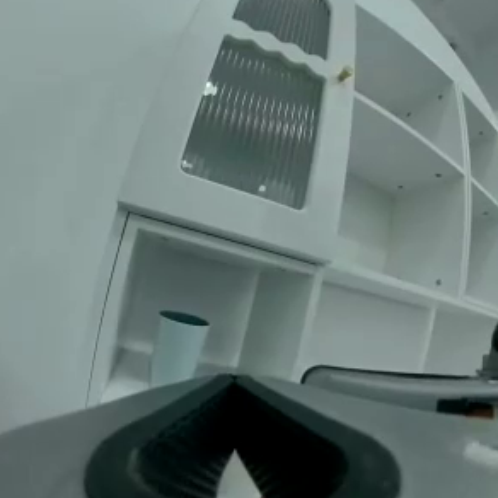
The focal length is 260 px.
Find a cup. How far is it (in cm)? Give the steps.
Pixel: (179, 341)
Opposite edges: (154, 346), (199, 356)
Size in the image = sqrt((199 - 154)**2 + (356 - 346)**2) = 46 px
Real size ~ 6.3 cm
Distance = focal length * real size / size in the image = 260 * 6.3 / 46 = 35.6 cm
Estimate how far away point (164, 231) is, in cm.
30.5
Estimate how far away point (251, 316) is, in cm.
54.3
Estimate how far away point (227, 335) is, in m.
0.55
